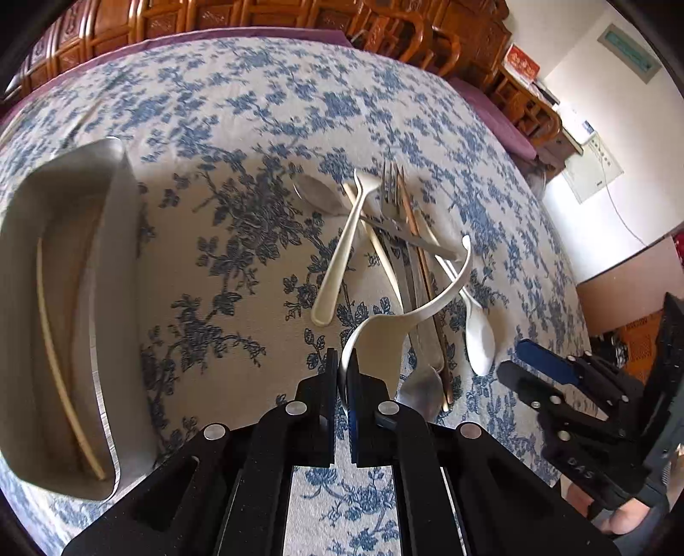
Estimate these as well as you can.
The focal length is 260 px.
Could you estimate how far the point at (300, 268) is from the camera? No need to be exact. Answer: Somewhere near 171 mm.
Am I right that the point at (486, 336) is closer to the camera than the point at (555, 211), or not? (yes/no) Answer: Yes.
Please identify which of the point at (186, 289) and the point at (511, 439) is nearest the camera. Answer: The nearer one is the point at (186, 289).
Camera distance of the point at (417, 276)? No need to be exact. Answer: 189 mm or so.
Tell me the distance between the camera and the point at (286, 435). No need to be exact. Answer: Close to 69 mm.
